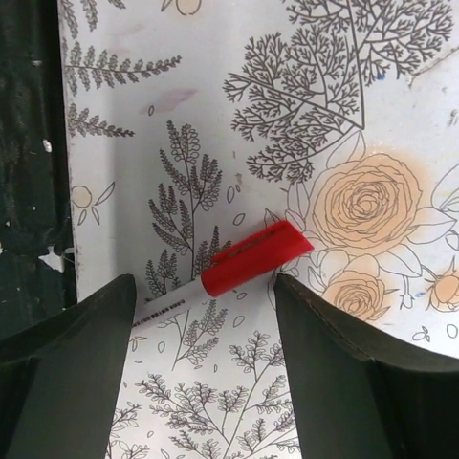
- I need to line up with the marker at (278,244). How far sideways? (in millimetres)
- right by 27 millimetres
